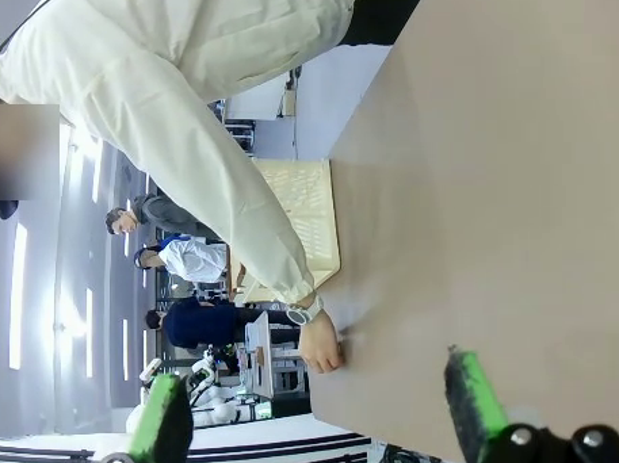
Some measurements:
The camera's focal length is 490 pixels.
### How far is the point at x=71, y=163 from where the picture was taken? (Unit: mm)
4414 millimeters

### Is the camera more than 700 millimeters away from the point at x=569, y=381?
no

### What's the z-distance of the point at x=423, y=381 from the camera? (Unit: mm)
643 millimeters

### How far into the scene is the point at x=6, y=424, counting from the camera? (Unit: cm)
257.7 centimeters

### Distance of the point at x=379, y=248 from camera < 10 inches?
no

